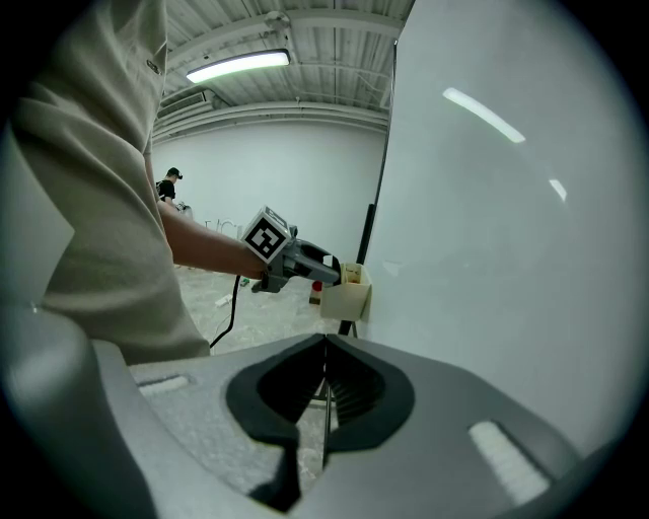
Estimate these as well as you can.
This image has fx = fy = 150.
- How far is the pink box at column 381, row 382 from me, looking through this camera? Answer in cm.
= Not in frame.
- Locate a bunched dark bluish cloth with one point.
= No bunched dark bluish cloth in this image.
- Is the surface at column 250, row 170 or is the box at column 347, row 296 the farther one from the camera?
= surface at column 250, row 170
